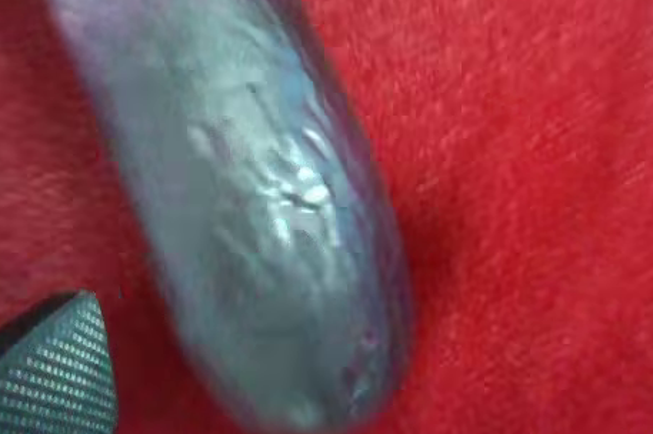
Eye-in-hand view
[request] Forward gap along the gripper's pointing direction between gripper tips and the dark purple eggplant toy near (255, 226)?
[reply] about 0.021 m
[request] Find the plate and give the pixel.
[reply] This photo doesn't show any plate.
